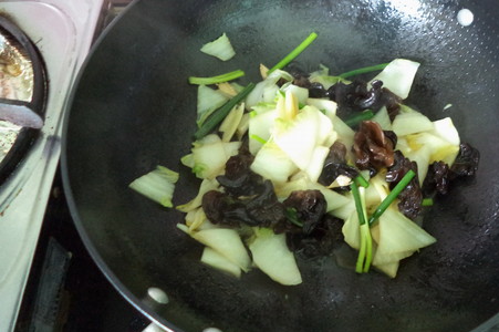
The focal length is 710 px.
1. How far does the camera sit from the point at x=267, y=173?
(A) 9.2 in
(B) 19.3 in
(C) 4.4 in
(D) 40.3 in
B
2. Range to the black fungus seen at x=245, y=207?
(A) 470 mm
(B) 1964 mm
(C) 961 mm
A
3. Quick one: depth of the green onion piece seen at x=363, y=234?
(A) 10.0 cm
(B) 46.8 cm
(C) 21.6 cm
B
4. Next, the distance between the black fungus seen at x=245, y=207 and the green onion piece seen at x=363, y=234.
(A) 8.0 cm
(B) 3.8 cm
A
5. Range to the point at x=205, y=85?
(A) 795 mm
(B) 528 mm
B
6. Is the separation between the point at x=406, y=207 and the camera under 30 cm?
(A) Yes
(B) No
B
